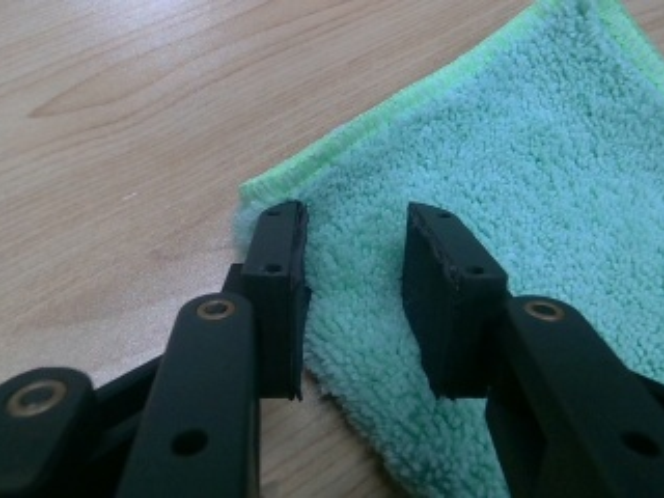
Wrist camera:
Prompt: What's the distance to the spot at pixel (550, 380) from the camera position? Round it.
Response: 2 in

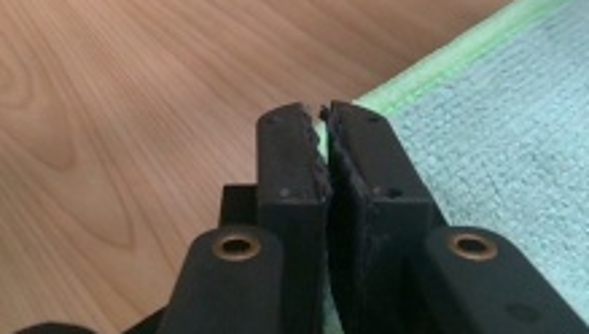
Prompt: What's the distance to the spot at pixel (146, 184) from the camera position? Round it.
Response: 7 in

